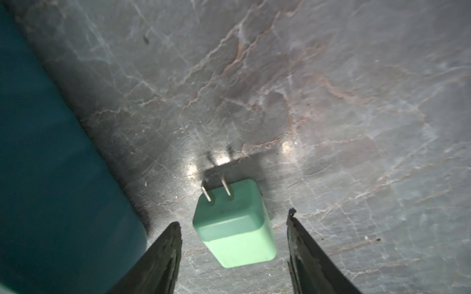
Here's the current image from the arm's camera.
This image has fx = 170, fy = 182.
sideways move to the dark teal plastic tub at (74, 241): 0.07m left
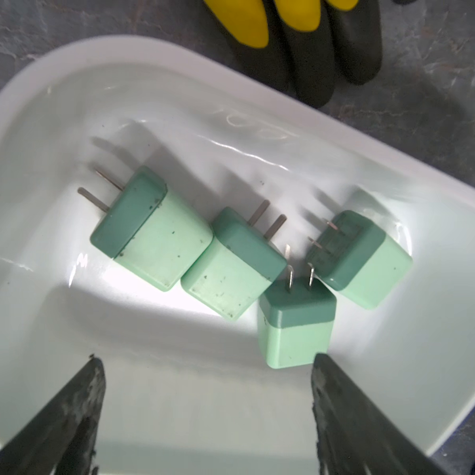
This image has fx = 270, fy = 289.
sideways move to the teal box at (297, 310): 0.05m right
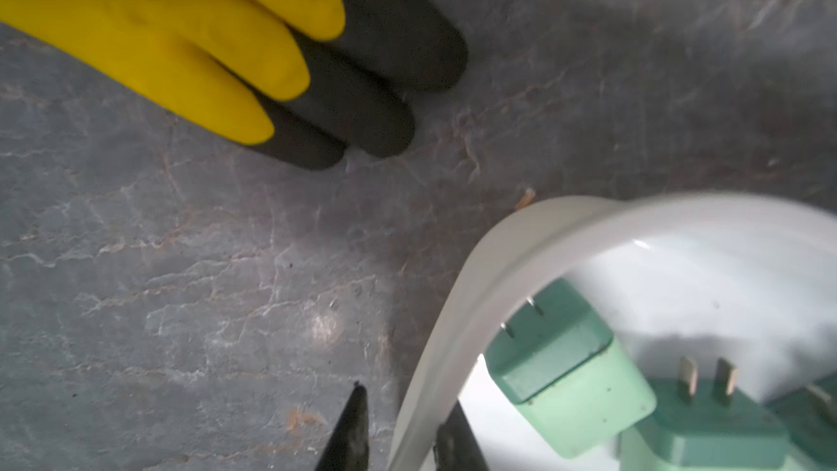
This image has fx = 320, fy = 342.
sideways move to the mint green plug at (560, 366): 0.05m right
